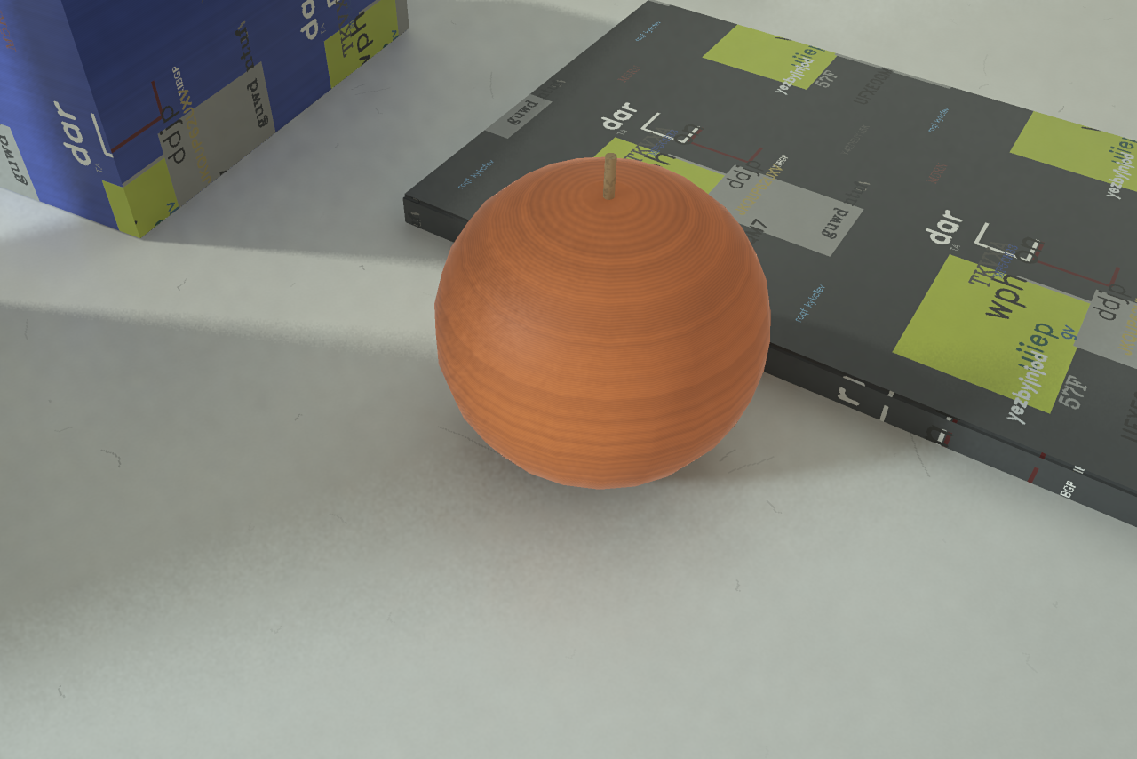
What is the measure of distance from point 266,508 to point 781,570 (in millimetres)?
125

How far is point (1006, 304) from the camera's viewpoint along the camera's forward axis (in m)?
0.303

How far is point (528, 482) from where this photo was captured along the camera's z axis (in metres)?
0.268

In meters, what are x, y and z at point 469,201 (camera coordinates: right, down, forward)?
(-0.031, -0.056, 0.333)

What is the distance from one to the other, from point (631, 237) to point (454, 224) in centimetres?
12.0

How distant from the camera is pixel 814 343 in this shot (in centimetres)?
29.0

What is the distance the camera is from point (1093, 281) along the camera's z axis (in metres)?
0.312

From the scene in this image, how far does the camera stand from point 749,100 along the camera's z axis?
37.9cm

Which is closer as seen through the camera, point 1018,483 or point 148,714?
point 148,714

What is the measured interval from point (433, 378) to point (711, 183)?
0.115 m

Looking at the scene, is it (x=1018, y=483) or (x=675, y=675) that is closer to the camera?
(x=675, y=675)

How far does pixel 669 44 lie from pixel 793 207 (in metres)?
0.108

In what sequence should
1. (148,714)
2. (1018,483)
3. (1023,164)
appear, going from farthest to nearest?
1. (1023,164)
2. (1018,483)
3. (148,714)

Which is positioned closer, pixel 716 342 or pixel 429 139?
pixel 716 342

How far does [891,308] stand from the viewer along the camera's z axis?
0.301 metres

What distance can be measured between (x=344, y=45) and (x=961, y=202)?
0.742ft

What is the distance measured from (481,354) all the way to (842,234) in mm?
147

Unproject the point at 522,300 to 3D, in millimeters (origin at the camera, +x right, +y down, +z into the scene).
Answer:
(-9, -16, 221)

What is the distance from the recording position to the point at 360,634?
236 mm

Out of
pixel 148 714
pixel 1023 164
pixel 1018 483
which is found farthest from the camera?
pixel 1023 164

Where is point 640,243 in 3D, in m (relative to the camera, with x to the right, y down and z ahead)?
(0.015, -0.028, 0.221)

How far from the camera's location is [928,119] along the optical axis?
37.2cm

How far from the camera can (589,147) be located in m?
0.356
